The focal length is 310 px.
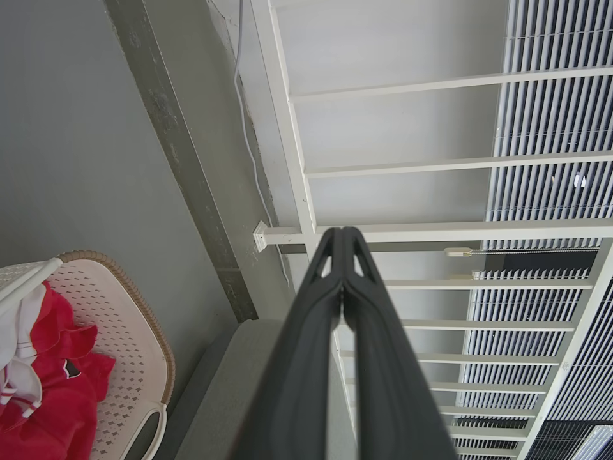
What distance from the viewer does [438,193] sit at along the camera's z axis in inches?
40.37

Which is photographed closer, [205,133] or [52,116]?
[52,116]

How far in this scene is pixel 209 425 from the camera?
0.578 meters

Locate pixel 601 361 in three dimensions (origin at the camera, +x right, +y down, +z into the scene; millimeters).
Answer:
(1121, 507, 1078)

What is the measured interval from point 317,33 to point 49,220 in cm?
74.7

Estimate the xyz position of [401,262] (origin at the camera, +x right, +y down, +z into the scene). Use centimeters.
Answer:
(35.9, 12.1, 115.5)

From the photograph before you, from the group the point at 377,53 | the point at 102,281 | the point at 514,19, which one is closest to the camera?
the point at 102,281

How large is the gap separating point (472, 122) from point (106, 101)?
0.904 metres

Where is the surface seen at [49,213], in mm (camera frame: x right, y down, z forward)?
(-368, -24, 462)

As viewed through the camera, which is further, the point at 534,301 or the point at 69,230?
the point at 534,301

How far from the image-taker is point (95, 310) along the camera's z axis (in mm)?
456

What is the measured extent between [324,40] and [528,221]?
2.415 feet

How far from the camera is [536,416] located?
117.1 centimetres

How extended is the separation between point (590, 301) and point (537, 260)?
0.181 m

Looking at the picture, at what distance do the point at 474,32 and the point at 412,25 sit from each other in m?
0.160

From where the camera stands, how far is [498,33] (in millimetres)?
731

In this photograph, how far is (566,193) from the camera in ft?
2.494

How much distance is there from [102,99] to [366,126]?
0.679m

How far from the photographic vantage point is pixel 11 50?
40.7 cm

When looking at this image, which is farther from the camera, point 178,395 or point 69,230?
point 178,395

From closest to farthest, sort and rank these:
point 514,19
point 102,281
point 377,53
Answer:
point 102,281
point 514,19
point 377,53

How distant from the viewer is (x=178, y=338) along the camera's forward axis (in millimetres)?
722

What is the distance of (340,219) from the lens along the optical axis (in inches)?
44.77
